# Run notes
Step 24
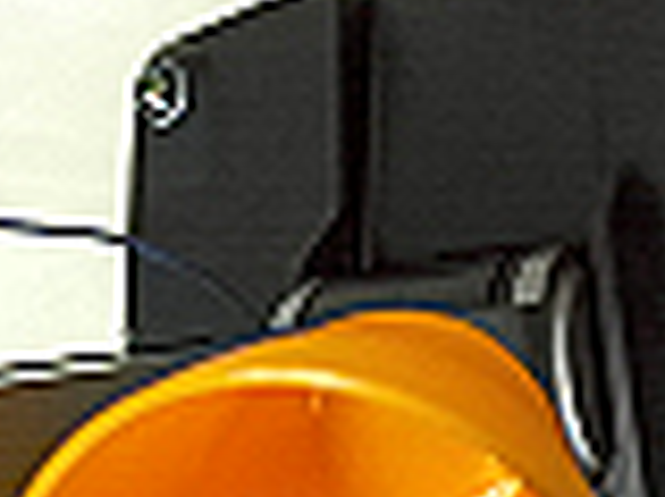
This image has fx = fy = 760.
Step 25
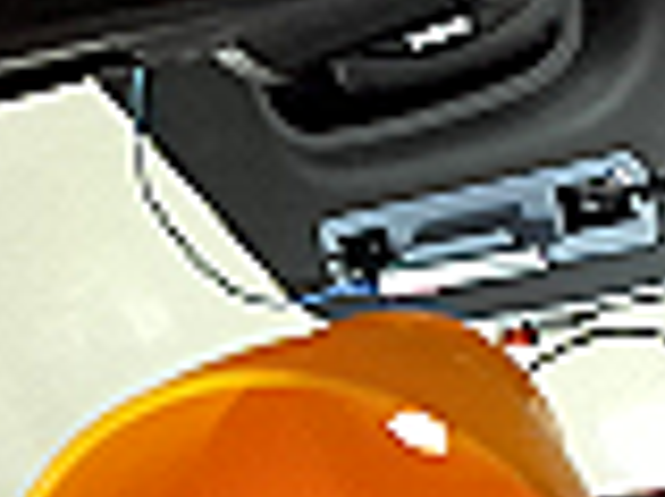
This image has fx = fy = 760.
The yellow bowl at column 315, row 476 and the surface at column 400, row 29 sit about 270 millimeters from each other.
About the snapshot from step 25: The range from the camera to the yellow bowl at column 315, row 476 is 182 millimeters.
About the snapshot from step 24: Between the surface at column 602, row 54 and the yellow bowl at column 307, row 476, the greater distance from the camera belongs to the surface at column 602, row 54.
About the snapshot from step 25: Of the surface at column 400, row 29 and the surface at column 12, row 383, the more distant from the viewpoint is the surface at column 12, row 383.
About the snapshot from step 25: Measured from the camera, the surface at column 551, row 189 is 412 millimeters away.
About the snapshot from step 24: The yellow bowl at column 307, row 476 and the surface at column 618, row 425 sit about 245 millimeters from each other.
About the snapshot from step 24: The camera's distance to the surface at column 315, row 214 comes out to 551 millimeters.
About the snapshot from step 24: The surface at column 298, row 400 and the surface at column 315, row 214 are 391 millimeters apart.
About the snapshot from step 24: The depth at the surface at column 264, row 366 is 108 millimeters.
